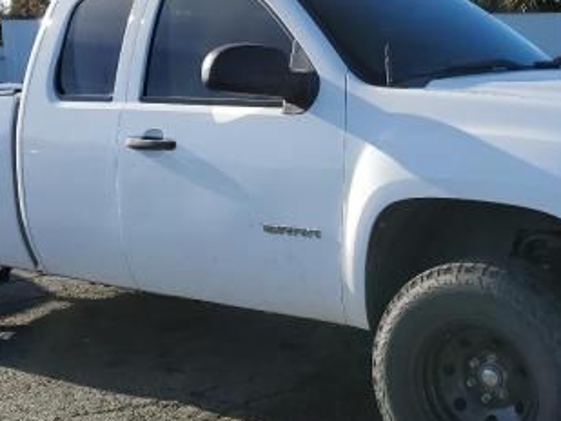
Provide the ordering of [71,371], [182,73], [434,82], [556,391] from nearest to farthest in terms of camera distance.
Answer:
[556,391] → [434,82] → [182,73] → [71,371]

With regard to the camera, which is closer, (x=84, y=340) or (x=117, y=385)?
(x=117, y=385)

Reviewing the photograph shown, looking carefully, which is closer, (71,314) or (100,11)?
(100,11)

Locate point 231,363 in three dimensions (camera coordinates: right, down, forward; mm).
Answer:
(-265, 842, 5479)

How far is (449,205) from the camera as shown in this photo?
370cm

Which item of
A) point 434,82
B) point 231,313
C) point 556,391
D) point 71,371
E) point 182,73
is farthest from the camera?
point 231,313

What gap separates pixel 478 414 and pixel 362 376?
157 cm

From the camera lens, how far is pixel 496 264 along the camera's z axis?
3516 millimetres

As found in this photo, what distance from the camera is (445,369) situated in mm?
3717

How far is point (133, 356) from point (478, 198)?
2842mm

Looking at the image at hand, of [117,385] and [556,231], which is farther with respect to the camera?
[117,385]

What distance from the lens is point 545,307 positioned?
333 centimetres

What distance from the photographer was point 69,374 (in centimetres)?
543

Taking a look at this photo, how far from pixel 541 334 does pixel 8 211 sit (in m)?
3.09

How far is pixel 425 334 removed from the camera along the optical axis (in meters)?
3.62

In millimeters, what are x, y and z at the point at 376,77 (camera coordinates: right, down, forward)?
(383, -529, 3943)

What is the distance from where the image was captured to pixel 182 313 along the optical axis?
6598mm

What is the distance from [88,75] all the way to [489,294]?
2518 millimetres

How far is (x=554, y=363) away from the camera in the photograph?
3.29 m

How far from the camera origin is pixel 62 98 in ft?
16.6

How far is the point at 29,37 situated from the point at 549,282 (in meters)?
33.6

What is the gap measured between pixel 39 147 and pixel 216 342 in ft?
5.22

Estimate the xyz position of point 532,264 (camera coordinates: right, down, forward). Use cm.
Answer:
(97, 20, 374)
